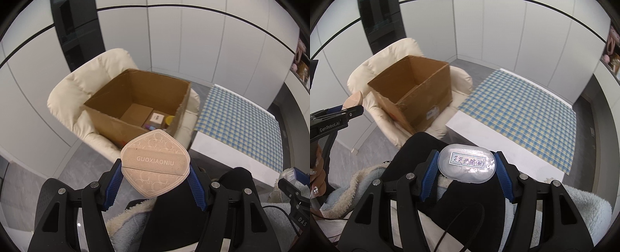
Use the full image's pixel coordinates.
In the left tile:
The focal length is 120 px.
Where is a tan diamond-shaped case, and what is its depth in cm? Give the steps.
Pixel: (155, 164)
Edges: (127, 180), (181, 145)
Span in pixels = √((181 - 127)² + (180 - 145)²) = 64 px
Physical span ≈ 6.1 cm
Depth = focal length · physical span / span in pixels = 120 · 6.1 / 64 = 11.4 cm
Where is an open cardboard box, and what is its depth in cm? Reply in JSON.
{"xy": [108, 118], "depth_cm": 32.0}
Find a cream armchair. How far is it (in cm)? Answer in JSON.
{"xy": [85, 83], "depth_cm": 44.4}
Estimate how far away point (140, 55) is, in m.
1.272
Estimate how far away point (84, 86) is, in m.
0.445
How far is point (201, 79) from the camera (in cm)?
137.7
